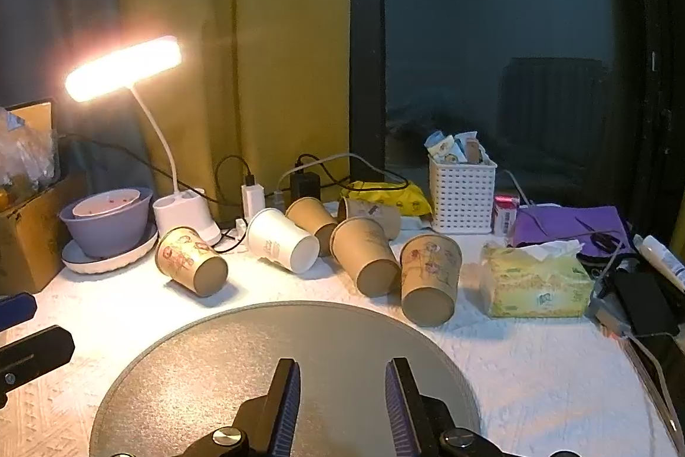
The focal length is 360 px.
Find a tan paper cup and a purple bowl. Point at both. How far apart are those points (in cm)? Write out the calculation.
Tan paper cup: at (358, 242), depth ≈ 41.4 cm
Purple bowl: at (109, 234), depth ≈ 46.1 cm
Offset in the image plane ≈ 36.6 cm
Depth offset = 46.1 - 41.4 = 4.7 cm
Distance = sqrt(offset in the image plane^2 + depth offset^2) = sqrt(36.6^2 + 4.7^2) = 36.9 cm
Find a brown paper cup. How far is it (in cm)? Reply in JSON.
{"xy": [184, 258], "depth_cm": 40.2}
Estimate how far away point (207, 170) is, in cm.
54.4
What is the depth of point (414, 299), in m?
0.34
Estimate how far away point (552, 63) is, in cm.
65.7
